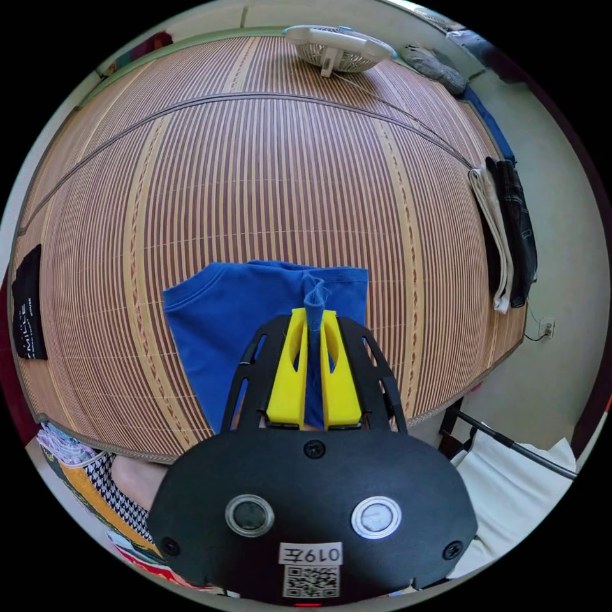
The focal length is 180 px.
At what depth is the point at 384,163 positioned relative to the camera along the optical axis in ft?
1.150

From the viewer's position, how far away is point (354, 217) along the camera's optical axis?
33.8 cm

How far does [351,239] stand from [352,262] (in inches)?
1.94

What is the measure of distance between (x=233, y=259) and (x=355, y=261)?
0.765 feet

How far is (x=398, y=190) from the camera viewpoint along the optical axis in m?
0.365

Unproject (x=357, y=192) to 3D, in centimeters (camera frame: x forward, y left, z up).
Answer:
(33.5, -10.4, 26.3)

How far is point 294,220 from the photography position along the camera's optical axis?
1.005ft

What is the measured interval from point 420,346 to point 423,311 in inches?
3.66

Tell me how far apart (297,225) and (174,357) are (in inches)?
13.22

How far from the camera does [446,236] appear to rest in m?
0.419

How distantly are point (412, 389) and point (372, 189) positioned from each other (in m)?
0.513

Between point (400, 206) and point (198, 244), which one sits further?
point (400, 206)

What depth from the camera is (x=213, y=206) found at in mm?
262

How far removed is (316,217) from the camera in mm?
317

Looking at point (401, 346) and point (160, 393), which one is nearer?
point (160, 393)

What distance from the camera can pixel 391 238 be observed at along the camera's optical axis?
366mm

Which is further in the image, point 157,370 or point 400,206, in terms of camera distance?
point 400,206

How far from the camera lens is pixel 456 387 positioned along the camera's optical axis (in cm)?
48.6

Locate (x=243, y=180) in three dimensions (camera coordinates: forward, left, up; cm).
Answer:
(27.2, 12.6, 25.0)

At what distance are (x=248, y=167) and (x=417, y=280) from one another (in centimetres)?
45.5

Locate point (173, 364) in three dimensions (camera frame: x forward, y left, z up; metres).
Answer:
(0.270, 0.256, -0.098)
